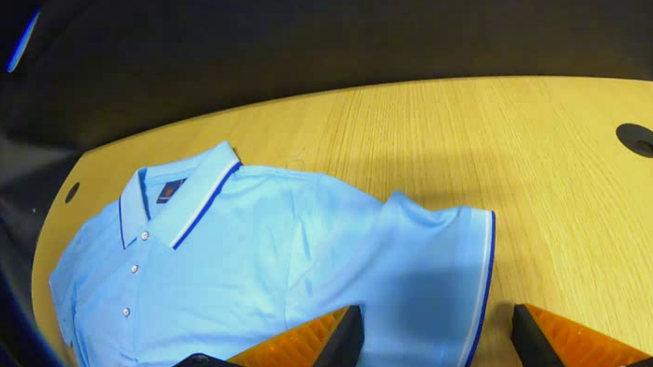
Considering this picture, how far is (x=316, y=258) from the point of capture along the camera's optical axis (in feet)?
0.619

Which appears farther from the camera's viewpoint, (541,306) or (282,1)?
(282,1)

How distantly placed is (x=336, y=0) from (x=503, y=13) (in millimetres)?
159

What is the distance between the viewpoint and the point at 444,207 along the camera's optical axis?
0.187 metres

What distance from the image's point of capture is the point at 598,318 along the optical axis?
9.5cm

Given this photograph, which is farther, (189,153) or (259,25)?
(189,153)

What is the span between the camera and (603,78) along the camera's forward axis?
22.8 cm

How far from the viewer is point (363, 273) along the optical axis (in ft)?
0.556

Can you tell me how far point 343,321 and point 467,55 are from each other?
29.8cm

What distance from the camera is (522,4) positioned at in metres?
0.191

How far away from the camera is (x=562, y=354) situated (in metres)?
0.067

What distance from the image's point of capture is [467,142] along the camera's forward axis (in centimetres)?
22.3

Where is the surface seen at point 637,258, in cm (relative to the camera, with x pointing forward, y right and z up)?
(10.2, 17.8, -5.7)

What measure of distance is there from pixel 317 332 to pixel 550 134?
24.3 centimetres

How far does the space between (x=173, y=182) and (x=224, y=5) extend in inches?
8.30

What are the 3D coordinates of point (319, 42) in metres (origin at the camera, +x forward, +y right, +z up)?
(0.279, -0.018, 0.160)

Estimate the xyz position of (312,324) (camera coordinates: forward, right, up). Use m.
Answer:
(0.131, -0.012, -0.075)

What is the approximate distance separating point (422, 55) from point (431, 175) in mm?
162

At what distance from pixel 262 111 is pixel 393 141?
18.7cm

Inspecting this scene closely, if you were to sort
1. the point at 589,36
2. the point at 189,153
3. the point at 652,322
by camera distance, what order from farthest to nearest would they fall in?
the point at 189,153
the point at 589,36
the point at 652,322

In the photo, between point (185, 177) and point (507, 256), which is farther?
point (185, 177)

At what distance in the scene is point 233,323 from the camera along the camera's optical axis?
6.79 inches

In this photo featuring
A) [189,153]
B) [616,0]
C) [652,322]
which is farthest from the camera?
[189,153]
